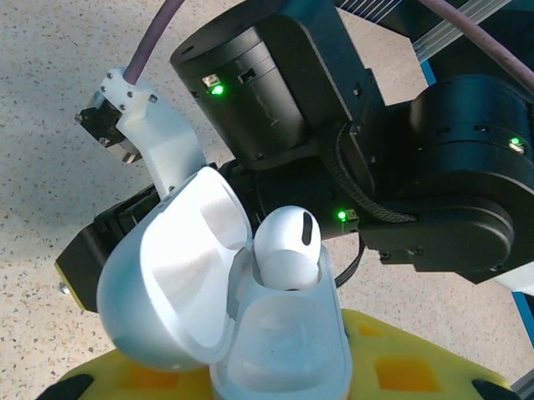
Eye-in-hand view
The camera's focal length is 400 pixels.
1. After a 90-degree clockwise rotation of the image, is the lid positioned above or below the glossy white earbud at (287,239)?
above
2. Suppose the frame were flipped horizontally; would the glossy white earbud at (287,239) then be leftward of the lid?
yes
